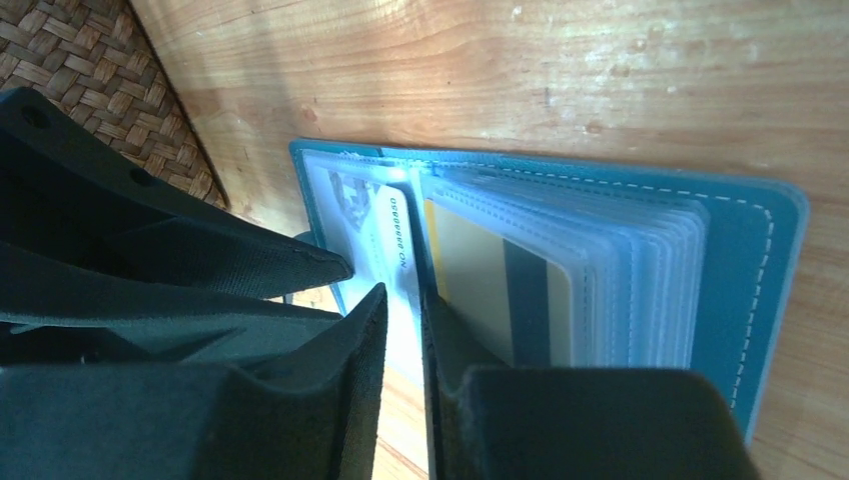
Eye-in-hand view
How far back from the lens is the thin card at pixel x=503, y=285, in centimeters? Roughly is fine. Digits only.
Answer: 10
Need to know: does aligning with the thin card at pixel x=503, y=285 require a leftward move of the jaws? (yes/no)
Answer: No.
